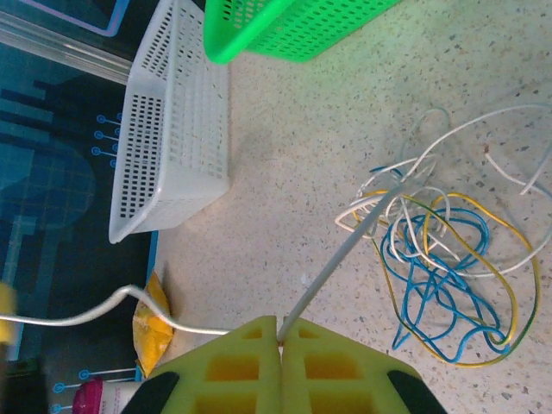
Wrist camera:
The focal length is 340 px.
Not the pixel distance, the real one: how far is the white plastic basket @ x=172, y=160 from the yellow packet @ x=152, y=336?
29.7 cm
